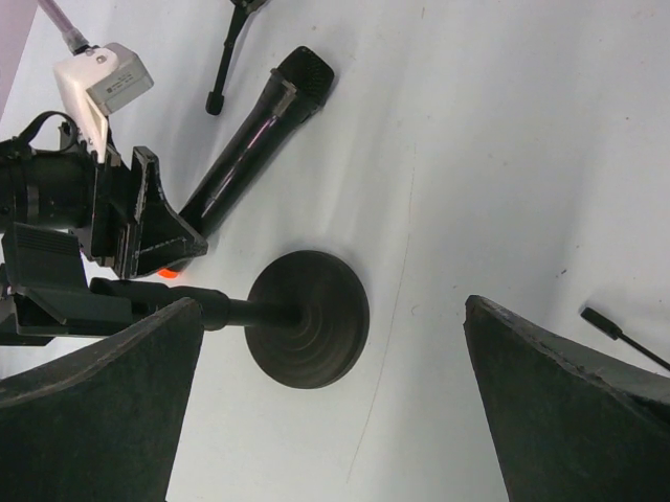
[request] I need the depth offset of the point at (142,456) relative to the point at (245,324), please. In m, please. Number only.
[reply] -0.199
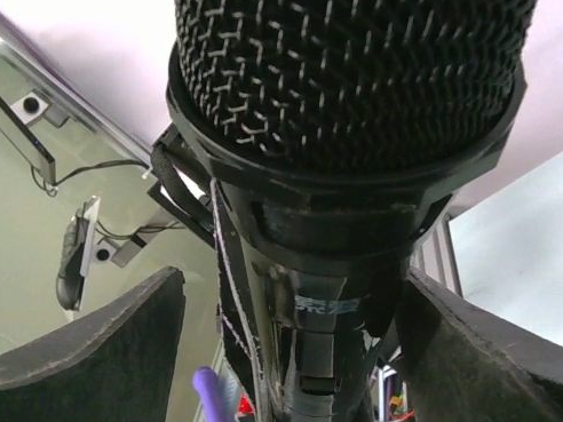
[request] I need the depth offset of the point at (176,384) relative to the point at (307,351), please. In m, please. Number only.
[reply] 0.979
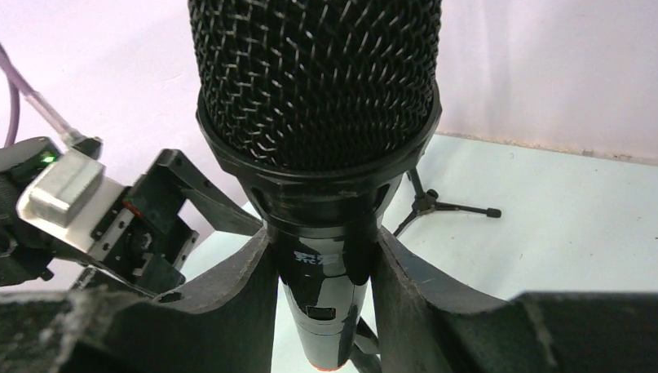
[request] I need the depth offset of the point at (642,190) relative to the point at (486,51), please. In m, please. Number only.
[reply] -0.114
